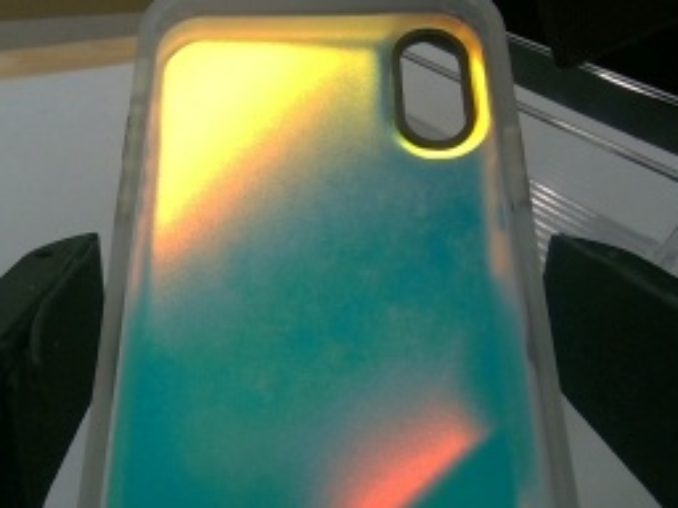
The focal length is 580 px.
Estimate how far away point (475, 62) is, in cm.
10.1
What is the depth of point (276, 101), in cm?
10.0
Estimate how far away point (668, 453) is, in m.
0.074
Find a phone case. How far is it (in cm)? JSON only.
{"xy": [327, 440], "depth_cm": 8.1}
